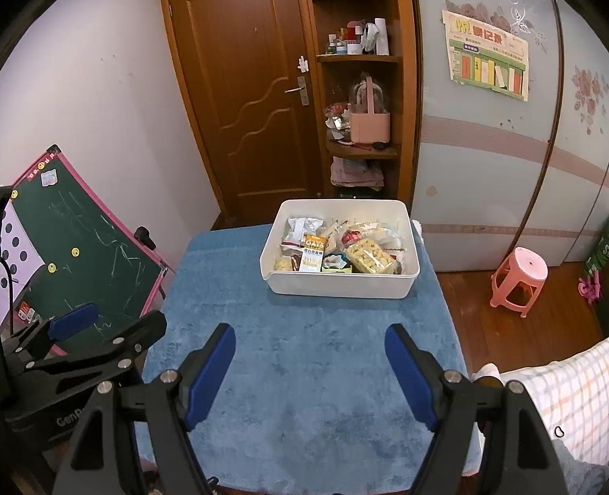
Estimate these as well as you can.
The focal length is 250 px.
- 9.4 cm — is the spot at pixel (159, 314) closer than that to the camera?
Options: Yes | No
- No
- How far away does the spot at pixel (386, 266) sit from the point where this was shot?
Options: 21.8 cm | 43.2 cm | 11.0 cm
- 43.2 cm
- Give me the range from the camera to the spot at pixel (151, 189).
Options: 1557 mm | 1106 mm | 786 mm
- 1106 mm
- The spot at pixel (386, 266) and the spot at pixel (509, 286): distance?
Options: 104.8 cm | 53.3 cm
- 104.8 cm
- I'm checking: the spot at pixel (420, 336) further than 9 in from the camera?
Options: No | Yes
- Yes
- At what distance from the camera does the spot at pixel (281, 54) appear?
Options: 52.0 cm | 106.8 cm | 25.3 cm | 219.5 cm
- 106.8 cm
